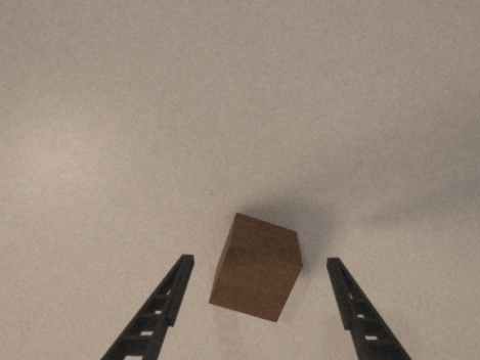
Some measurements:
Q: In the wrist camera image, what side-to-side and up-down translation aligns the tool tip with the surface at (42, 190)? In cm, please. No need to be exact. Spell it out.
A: Eleven centimetres to the left, two centimetres up
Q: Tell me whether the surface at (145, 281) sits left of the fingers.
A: Yes
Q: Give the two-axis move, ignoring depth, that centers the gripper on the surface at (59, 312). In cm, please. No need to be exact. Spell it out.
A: Eleven centimetres to the left, five centimetres down
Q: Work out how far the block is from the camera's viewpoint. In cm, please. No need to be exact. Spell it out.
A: Fourteen centimetres
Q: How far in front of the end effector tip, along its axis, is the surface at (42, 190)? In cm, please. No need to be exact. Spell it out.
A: Three centimetres
